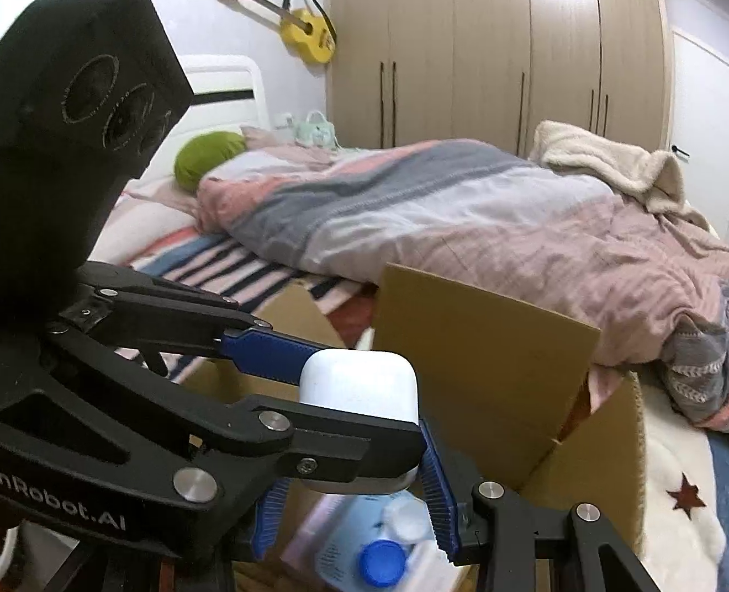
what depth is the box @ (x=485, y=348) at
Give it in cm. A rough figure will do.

~18 cm

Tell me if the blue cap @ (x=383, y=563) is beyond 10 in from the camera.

no

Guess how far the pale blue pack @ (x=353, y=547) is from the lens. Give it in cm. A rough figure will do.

~15 cm

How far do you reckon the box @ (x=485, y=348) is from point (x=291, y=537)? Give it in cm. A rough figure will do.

~17 cm

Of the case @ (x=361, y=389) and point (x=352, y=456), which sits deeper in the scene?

the case @ (x=361, y=389)

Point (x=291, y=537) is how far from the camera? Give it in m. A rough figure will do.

~0.18 m

